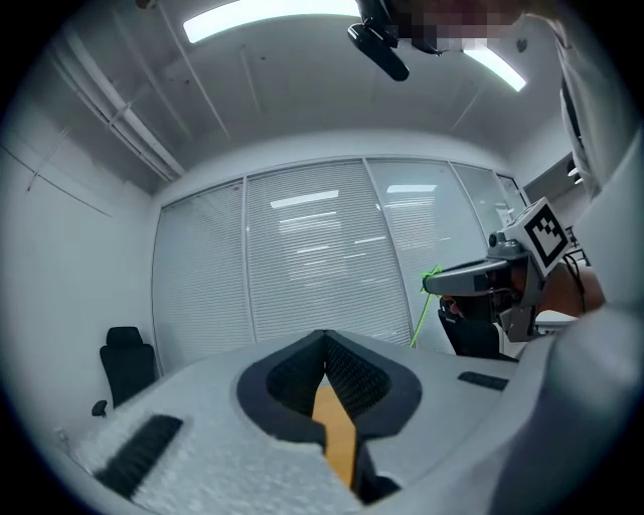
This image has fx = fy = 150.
In this picture, how far from the camera is the point at 409,337?
92.4 centimetres
What's the z-distance of the point at 384,319 from the camera?
95.6 centimetres
What's the z-distance of the point at 333,265 from the camera?
104.4 centimetres
